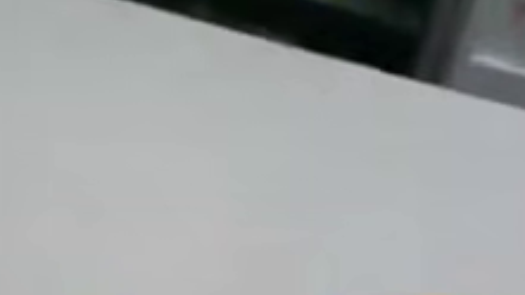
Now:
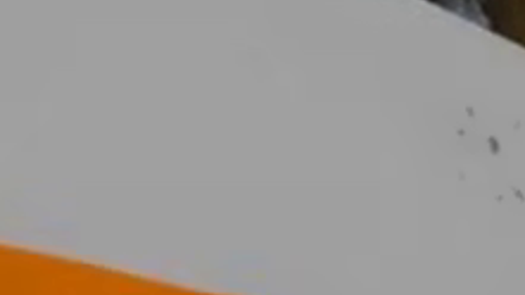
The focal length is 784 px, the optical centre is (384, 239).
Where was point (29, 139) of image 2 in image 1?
out of view
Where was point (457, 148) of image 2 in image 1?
out of view
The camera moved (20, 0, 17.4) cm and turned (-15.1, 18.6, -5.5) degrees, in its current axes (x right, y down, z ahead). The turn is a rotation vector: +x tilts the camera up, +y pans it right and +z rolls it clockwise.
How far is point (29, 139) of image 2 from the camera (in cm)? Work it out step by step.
Match in image 1: out of view, so can't triangulate
Estimated depth: about 33.9 cm
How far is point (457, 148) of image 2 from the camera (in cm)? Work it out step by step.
Match in image 1: out of view, so can't triangulate
Estimated depth: about 52.4 cm
